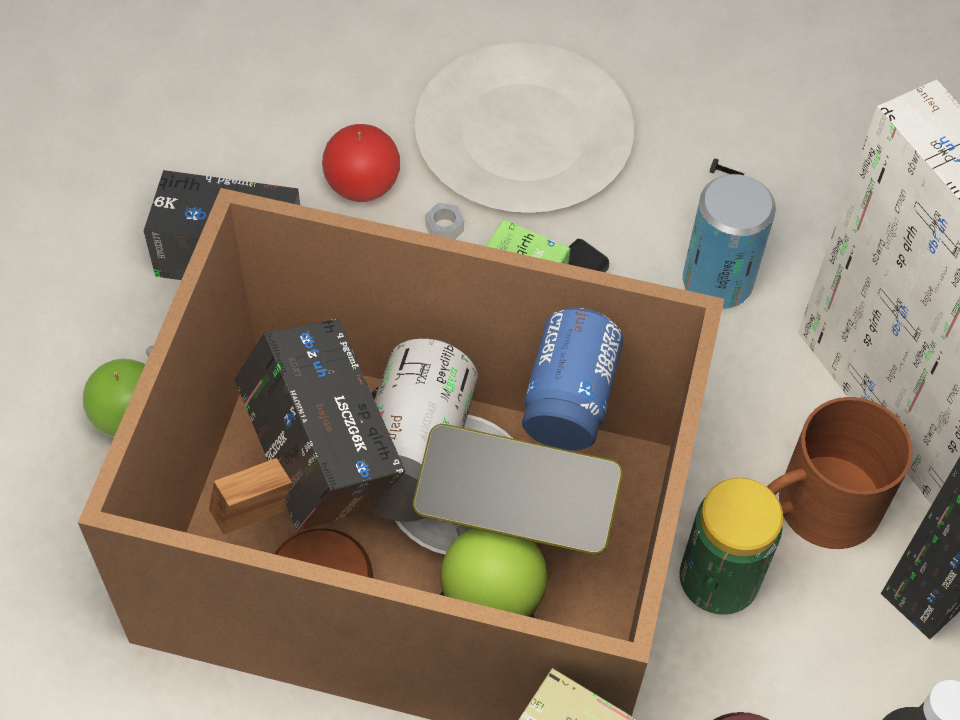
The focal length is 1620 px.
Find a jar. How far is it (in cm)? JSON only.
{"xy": [572, 378], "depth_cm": 119.3}
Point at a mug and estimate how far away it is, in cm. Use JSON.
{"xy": [849, 460], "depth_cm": 139.9}
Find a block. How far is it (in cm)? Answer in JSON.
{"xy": [249, 496], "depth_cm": 118.1}
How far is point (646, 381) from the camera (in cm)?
132.9
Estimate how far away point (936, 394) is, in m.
1.30
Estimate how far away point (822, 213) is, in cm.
154.6
